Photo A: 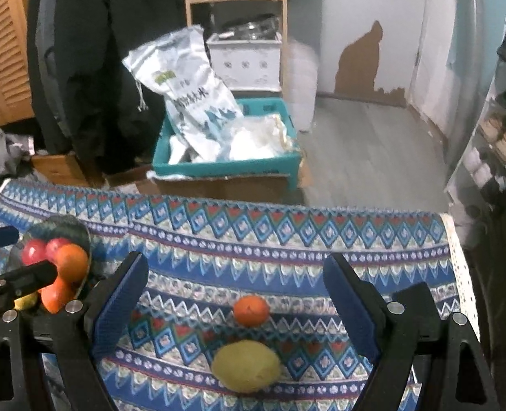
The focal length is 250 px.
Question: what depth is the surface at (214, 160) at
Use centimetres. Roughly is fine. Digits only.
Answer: 60

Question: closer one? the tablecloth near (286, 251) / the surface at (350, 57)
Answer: tablecloth near (286, 251)

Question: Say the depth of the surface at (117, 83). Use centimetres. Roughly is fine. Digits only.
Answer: 57

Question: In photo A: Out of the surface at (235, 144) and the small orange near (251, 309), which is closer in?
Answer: small orange near (251, 309)

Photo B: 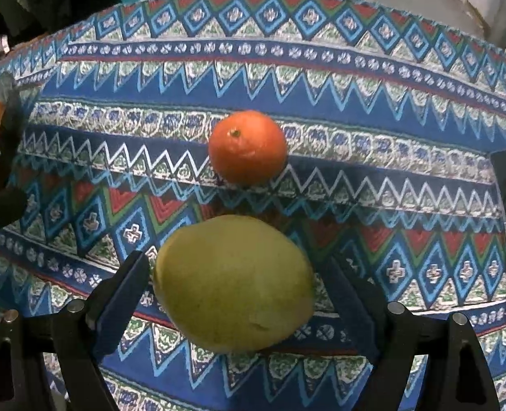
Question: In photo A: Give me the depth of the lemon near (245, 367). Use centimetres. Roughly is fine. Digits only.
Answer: 23

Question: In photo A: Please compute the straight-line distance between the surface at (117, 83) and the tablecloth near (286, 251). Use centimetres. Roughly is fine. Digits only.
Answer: 62

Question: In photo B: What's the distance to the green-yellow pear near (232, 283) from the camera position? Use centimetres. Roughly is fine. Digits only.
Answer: 9

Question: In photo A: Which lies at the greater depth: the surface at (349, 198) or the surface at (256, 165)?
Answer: surface at (349, 198)

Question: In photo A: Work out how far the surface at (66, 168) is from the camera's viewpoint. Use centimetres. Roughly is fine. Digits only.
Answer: 83

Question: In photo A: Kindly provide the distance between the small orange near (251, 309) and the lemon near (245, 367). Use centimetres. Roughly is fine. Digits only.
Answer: 8

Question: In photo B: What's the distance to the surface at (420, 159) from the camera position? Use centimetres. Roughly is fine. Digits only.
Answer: 16

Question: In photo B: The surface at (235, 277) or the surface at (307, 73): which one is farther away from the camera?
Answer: surface at (307, 73)

